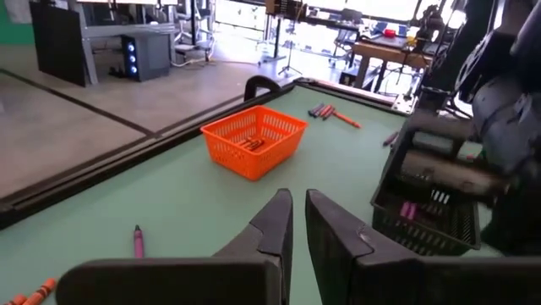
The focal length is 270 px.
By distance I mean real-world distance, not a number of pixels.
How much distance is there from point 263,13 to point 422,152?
391.8cm

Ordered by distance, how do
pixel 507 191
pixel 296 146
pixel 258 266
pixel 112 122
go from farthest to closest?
pixel 112 122 > pixel 296 146 > pixel 507 191 > pixel 258 266

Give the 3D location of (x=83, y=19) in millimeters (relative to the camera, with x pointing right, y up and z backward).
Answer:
(-1504, 1072, -2147)

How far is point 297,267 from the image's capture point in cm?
30.4

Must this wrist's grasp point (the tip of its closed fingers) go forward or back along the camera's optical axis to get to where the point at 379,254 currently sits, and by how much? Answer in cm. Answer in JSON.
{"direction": "back", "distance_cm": 5.1}

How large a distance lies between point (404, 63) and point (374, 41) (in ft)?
0.985

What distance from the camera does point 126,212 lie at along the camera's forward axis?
34.2 cm

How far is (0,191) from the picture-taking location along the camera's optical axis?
49.68 inches

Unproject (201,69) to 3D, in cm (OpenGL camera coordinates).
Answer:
(-81.5, 96.4, -311.9)

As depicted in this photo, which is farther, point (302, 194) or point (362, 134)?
point (362, 134)

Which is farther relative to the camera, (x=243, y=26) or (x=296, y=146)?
(x=243, y=26)

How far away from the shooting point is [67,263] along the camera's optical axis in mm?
272

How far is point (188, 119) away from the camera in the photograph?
2.043 metres

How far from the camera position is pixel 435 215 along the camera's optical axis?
0.399 meters

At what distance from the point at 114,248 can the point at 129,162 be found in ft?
0.518

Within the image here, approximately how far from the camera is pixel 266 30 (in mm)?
3670

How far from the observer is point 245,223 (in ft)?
1.150

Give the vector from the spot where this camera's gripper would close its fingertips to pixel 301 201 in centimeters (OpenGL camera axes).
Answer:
(3.1, -4.8, -28.8)

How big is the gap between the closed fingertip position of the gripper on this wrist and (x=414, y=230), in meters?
0.258

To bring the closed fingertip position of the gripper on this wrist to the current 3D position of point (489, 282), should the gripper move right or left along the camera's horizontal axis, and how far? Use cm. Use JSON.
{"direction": "right", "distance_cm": 1.8}

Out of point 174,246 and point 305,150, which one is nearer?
point 174,246

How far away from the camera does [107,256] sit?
0.285 m

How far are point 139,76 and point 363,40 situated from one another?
1.968m

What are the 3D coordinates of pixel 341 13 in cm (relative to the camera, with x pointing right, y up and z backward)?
(82.7, 169.4, -326.7)

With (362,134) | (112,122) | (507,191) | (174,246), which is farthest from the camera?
(112,122)

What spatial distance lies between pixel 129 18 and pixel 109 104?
110.0 cm

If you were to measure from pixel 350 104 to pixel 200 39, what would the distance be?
10.826 feet
